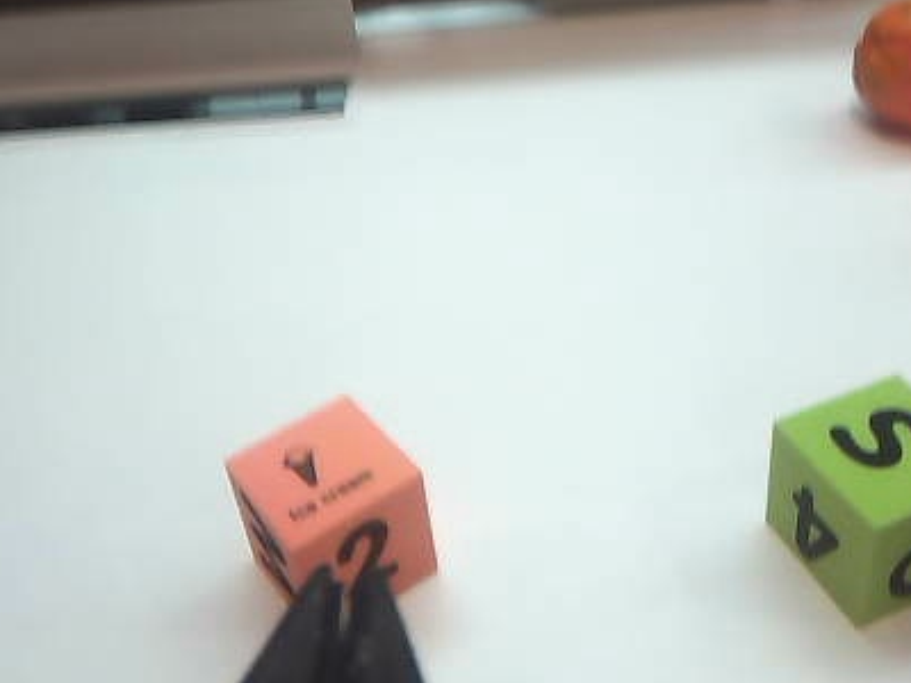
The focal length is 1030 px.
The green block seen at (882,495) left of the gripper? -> no
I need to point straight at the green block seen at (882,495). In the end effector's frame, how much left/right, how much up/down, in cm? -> The gripper should go 13.8 cm right and 15.9 cm down.
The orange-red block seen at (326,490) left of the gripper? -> yes
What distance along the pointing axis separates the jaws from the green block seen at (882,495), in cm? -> Estimated 16.6 cm.
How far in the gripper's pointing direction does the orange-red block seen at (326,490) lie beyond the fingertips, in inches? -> Estimated 7.1 in.
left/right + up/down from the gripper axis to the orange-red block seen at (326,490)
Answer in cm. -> Shift 3.5 cm left and 17.7 cm down.
